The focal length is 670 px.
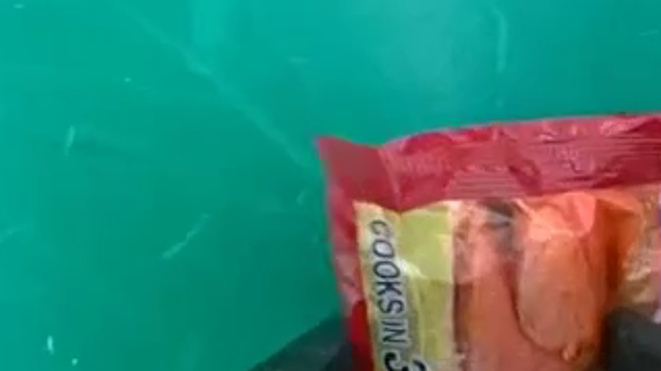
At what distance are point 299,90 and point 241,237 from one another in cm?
2.6

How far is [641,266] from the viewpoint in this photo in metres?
0.088

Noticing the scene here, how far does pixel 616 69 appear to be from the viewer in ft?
0.367

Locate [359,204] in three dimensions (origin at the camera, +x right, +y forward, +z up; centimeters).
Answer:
(0.4, 8.8, -0.2)

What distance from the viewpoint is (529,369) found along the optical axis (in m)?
0.087

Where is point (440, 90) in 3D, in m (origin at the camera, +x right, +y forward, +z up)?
(0.019, 0.112, 0.016)

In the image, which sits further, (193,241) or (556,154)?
(193,241)

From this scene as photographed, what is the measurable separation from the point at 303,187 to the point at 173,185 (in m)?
0.021

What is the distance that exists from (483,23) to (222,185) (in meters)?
0.051

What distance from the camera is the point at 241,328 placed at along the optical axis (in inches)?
4.48

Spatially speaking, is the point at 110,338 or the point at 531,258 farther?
the point at 110,338

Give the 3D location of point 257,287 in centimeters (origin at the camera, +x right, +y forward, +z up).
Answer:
(-1.2, 11.4, -1.7)

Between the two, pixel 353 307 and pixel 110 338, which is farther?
pixel 110 338

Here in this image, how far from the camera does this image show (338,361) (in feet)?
0.285

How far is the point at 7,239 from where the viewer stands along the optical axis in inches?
4.46

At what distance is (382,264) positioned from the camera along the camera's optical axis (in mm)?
86

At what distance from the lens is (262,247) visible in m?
0.113

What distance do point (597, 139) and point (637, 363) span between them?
31 millimetres

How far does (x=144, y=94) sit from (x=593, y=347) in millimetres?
79

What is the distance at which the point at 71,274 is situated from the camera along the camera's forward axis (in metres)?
0.113

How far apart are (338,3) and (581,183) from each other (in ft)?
0.162
